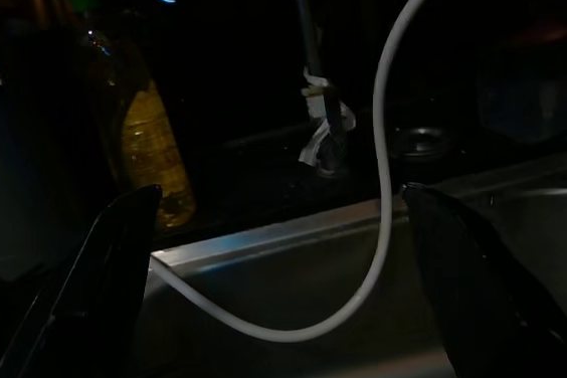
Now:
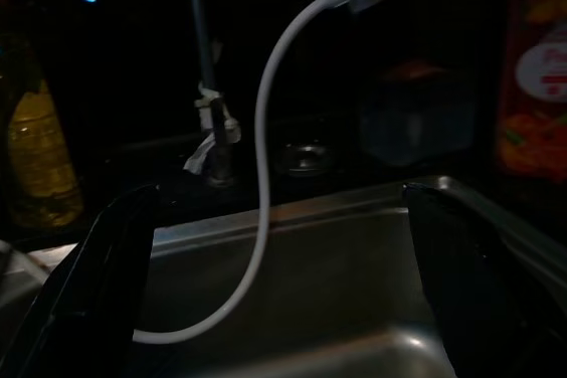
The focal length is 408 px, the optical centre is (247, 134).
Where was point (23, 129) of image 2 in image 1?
[137, 132]
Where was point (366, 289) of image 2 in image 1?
hidden
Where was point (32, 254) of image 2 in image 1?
[155, 254]
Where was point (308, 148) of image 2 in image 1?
[421, 130]
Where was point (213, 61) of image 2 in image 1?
[319, 46]
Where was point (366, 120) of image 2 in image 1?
[488, 93]
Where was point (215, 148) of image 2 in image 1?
[329, 137]
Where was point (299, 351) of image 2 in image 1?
[430, 349]
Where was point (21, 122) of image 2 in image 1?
[134, 126]
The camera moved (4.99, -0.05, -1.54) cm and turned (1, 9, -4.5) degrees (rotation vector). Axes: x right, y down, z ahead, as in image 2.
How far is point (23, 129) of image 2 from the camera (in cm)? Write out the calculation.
In image 1: (137, 132)
Lens distortion: small
With the camera's turn undone = (137, 132) rotated by (-1, -9, 4.5) degrees = (65, 127)
Disparity in x = 65 - 23 = 42 px
Pixels from centre = 65 - 247 = -182 px
Depth = (focal length × move right - pixels from centre × move ahead) / disparity = (408 × 4.99 - (-182) × (-1.54)) / 42 = (2035.92 - 280.28) / 42 = 1755.64 / 42 = 41.8 cm
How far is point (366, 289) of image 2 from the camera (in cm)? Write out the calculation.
In image 1: hidden, so can't triangulate
Depth ≈ 47.3 cm
